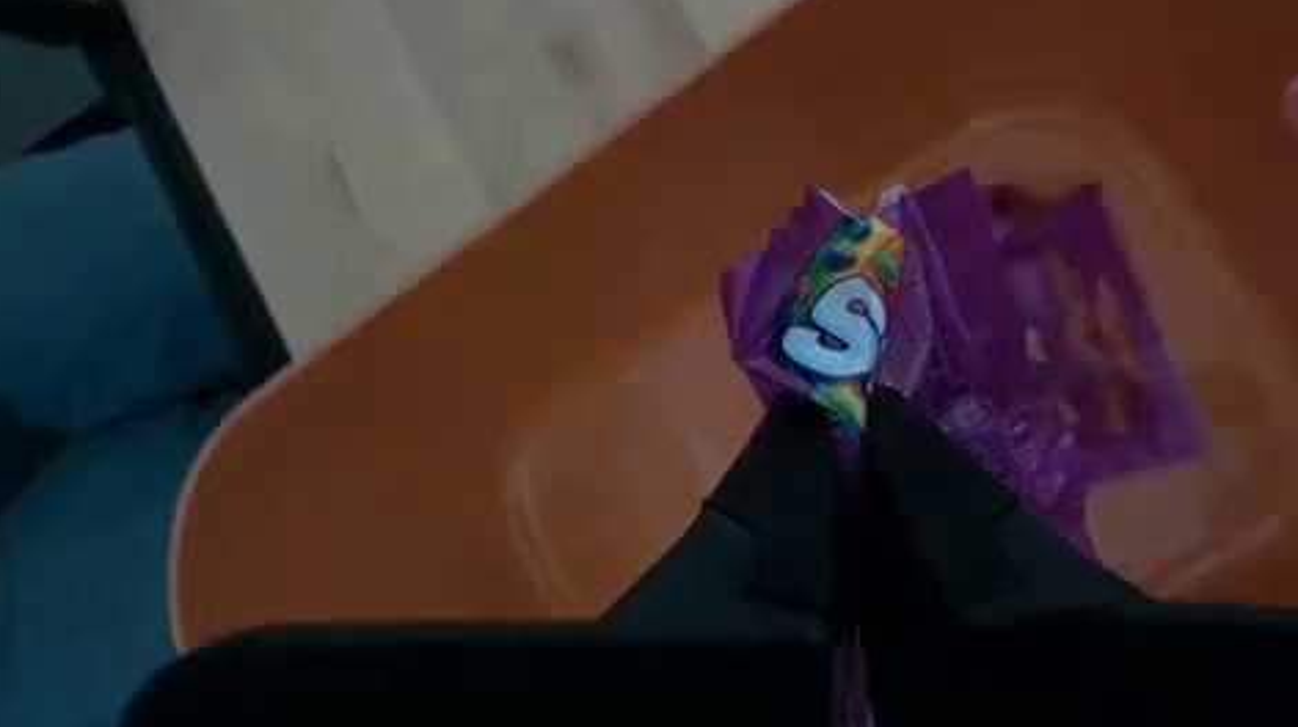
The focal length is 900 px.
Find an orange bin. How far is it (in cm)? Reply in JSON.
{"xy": [1062, 42], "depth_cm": 23.6}
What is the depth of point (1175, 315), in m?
0.257
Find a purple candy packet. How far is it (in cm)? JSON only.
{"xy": [1098, 356], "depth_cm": 25.9}
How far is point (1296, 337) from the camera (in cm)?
24.1
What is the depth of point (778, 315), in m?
0.099
